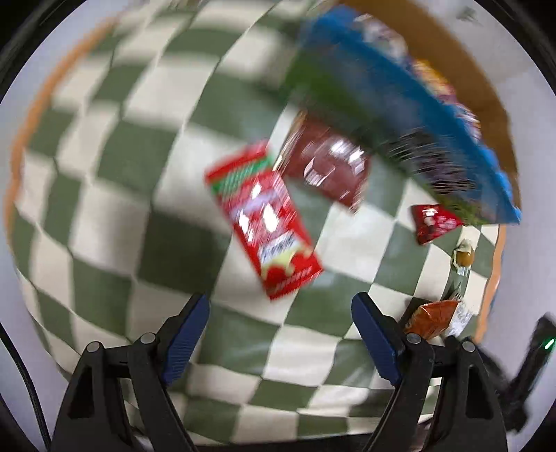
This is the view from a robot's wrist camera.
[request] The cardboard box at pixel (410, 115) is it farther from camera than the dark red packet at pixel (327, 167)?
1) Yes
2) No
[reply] 2)
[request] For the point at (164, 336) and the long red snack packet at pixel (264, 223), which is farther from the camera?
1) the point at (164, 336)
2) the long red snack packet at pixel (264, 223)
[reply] 2)
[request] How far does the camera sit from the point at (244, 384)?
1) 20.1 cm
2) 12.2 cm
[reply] 1)
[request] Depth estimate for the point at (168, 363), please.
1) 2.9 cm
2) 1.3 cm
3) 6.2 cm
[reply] 3)
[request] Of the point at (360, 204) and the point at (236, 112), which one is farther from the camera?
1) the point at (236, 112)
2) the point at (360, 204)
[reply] 2)
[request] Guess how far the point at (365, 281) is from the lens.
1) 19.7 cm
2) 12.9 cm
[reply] 1)
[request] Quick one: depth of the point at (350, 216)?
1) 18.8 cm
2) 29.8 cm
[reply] 1)
